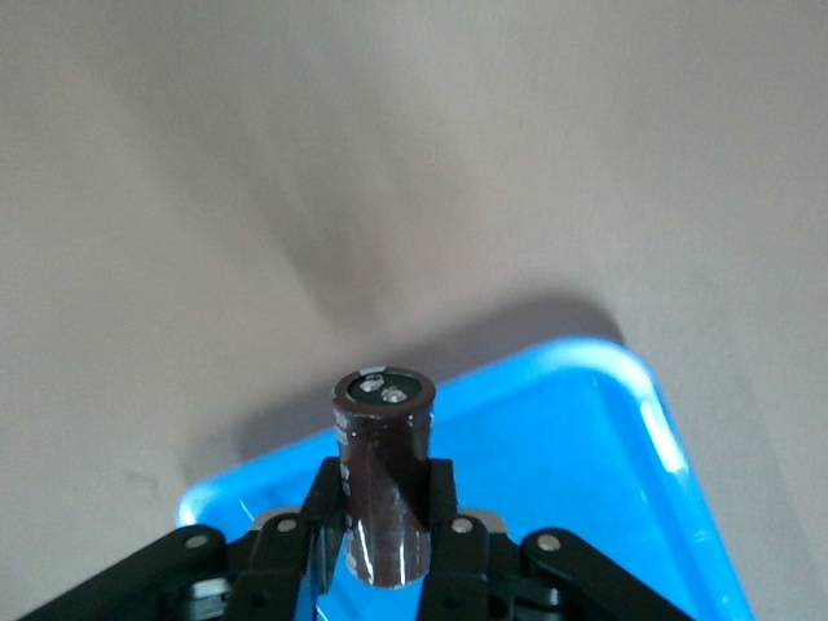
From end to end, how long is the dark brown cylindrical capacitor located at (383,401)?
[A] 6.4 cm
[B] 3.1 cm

A

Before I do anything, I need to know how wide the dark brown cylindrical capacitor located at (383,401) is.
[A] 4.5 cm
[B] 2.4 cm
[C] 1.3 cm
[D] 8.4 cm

B

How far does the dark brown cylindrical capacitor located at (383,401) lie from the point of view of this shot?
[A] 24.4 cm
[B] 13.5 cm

B

